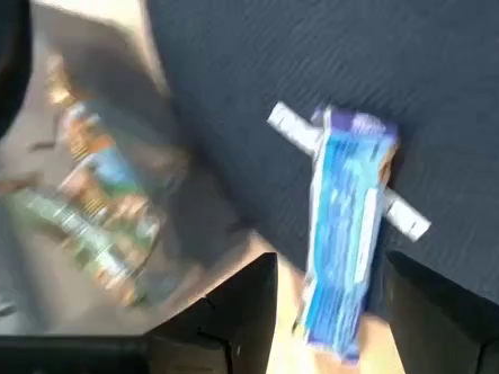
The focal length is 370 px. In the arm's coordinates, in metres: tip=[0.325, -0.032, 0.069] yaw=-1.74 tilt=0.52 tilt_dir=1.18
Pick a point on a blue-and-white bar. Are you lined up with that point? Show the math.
Blue-and-white bar: pixel (346, 220)
Where the gripper would land: (397, 213)
Error right in the image ≈ -0.019 m
Error up in the image ≈ -0.001 m
Image right, in the arm's axes = (cos(yaw), sin(yaw)) = (cos(-1.74), sin(-1.74)) = (-0.168, -0.986)
Image up, in the arm's axes = (-sin(yaw), cos(yaw)) = (0.986, -0.168)
Move = error right × image right + error up × image up = -0.019 × (-0.168, -0.986) + (-0.001) × (0.986, -0.168) = (0.002, 0.019) m
Goal = tip + move = (0.325, -0.032) + (0.002, 0.019) = (0.327, -0.013) m
Distance to move = √(0.002² + 0.019²) = 0.019 m
Lined up (within 0.02 m)? 0.019 < 0.02, so yes
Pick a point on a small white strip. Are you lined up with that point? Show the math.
Small white strip: pixel (294, 125)
Where the gripper would land: (397, 213)
Error right in the image ≈ -0.056 m
Error up in the image ≈ 0.041 m
Image right, in the arm's axes = (cos(yaw), sin(yaw)) = (cos(-1.74), sin(-1.74)) = (-0.168, -0.986)
Image up, in the arm's axes = (-sin(yaw), cos(yaw)) = (0.986, -0.168)
Move = error right × image right + error up × image up = -0.056 × (-0.168, -0.986) + 0.041 × (0.986, -0.168) = (0.050, 0.048) m
Goal = tip + move = (0.325, -0.032) + (0.050, 0.048) = (0.375, 0.016) m
Distance to move = √(0.050² + 0.048²) = 0.069 m
Lined up (within 0.02 m)? 0.069 ≥ 0.02, so no
